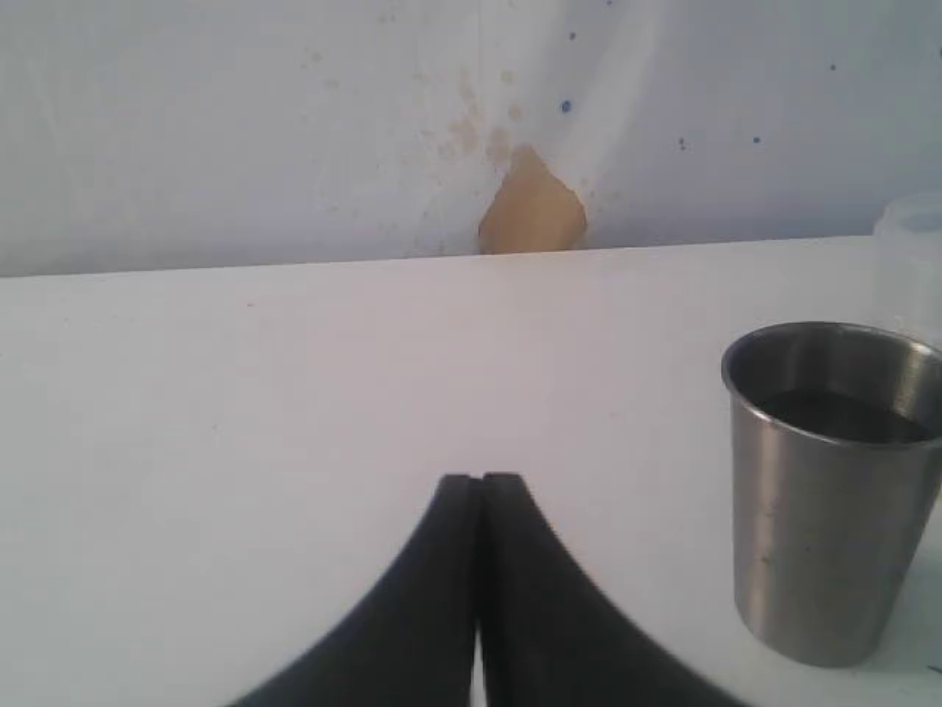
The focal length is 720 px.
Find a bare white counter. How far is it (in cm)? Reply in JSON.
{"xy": [296, 383], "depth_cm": 52.1}
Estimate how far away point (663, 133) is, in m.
0.70
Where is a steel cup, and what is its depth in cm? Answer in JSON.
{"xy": [832, 488], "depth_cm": 25.2}
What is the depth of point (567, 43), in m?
0.66
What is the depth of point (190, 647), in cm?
32.3
